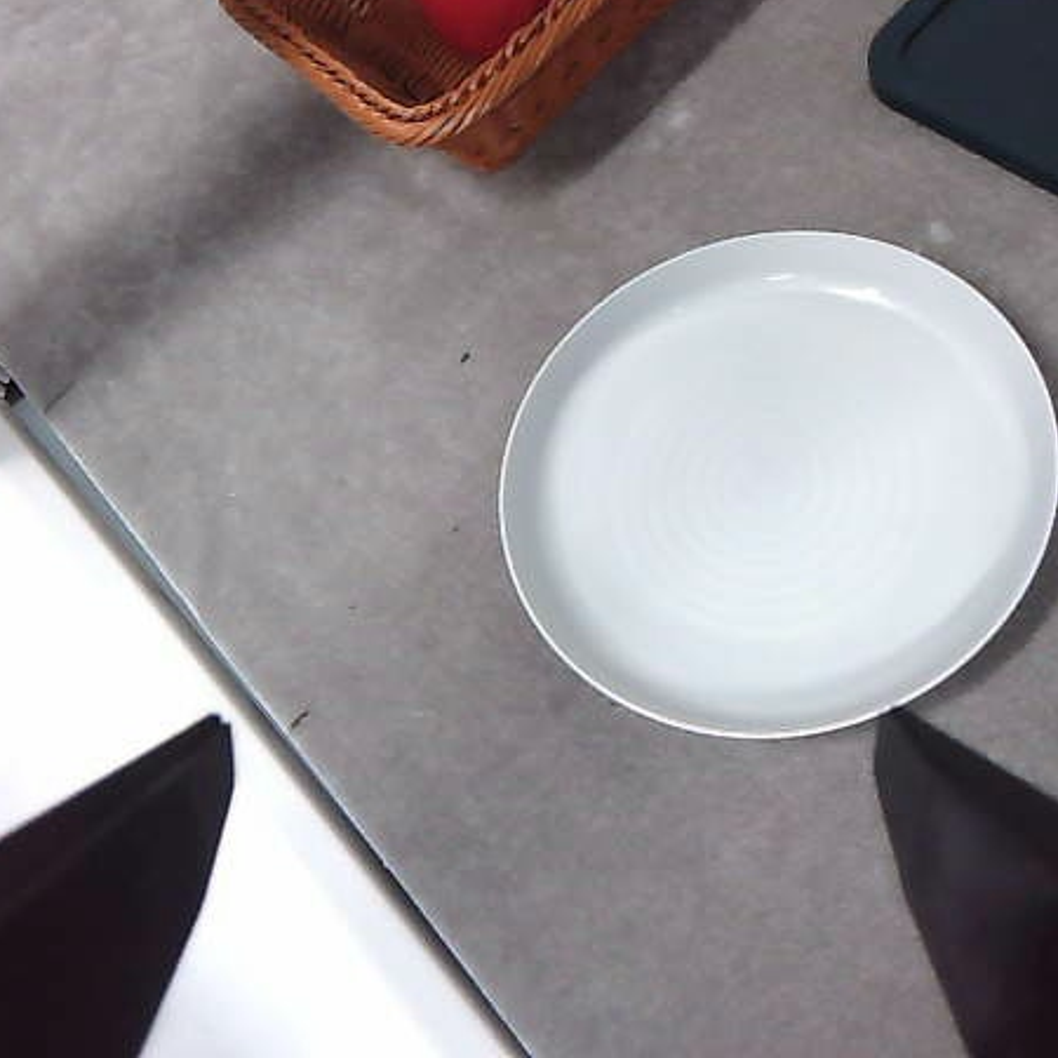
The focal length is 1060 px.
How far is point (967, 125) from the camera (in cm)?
39.5
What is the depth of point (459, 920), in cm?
35.0
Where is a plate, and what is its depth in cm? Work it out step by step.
Position in the image: (779, 476)
Edges: (501, 485), (1056, 485)
Apparent size = 1056 − 501 = 555 px
Actual size ≈ 18.4 cm
Depth = focal length × actual size / apparent size = 1060 × 18.4 / 555 = 35.1 cm
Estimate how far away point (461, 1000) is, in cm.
34.0
